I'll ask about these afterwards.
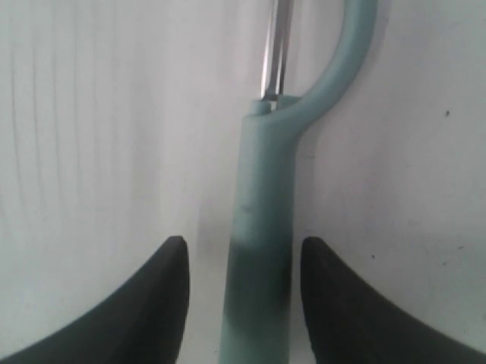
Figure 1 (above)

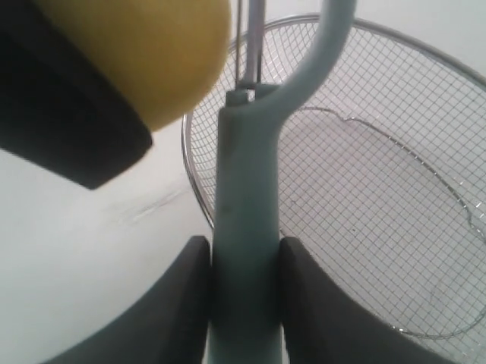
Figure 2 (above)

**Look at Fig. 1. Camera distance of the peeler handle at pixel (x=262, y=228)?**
0.113 m

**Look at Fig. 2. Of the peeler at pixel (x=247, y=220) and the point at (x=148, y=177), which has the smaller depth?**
The peeler at pixel (x=247, y=220)

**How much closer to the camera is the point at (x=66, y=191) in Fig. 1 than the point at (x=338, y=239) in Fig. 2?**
0.169 m

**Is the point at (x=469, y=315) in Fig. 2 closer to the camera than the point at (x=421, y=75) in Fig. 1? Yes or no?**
No

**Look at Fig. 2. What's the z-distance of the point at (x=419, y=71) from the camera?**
0.295 m

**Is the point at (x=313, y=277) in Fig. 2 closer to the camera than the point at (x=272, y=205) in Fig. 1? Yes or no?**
Yes

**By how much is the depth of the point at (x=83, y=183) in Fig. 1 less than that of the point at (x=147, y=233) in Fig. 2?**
0.180 m

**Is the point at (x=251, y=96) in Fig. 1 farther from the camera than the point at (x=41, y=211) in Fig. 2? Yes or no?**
No

